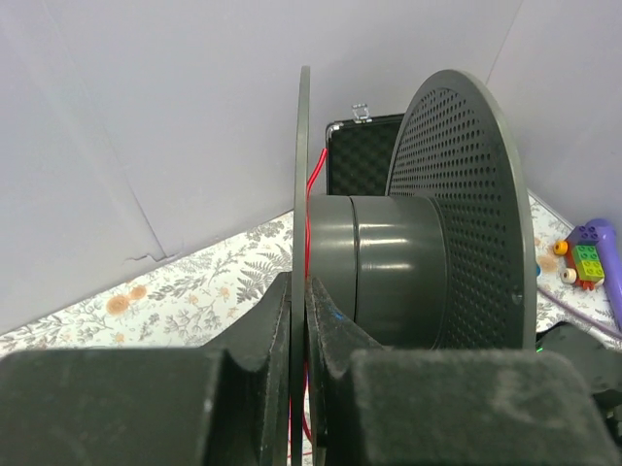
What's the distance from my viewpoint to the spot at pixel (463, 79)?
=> 15.4 centimeters
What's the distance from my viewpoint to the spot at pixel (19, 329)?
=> 66.9 centimeters
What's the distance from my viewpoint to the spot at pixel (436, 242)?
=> 17.2 centimeters
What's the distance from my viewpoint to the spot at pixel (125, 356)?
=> 3.3 centimeters
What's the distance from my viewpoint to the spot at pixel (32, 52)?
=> 40.9 centimeters
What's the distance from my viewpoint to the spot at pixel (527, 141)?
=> 84.1 centimeters
